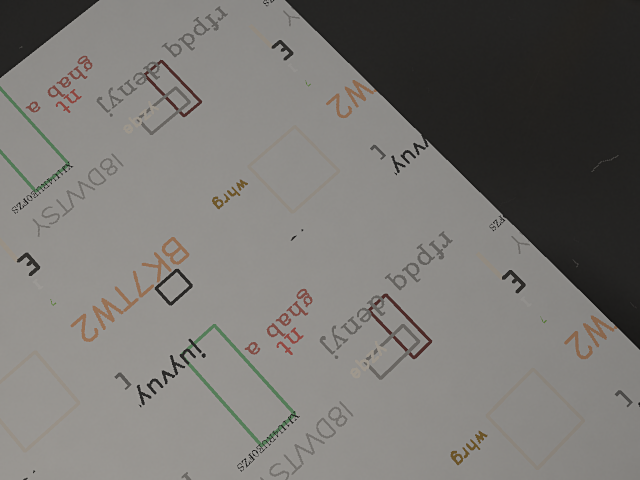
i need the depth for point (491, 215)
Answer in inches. 12.1
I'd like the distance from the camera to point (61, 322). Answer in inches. 11.6
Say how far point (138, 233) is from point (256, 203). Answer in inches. 1.9
